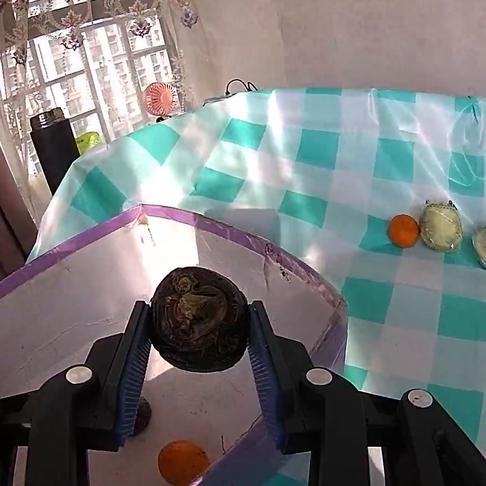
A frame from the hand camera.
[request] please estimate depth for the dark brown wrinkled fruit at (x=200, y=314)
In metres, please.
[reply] 0.109 metres
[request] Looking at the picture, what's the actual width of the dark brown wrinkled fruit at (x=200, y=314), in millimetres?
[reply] 33 millimetres
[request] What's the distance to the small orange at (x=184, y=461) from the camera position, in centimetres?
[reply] 19.4 centimetres
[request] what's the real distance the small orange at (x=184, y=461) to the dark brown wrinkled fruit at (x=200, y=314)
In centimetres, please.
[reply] 15.6 centimetres
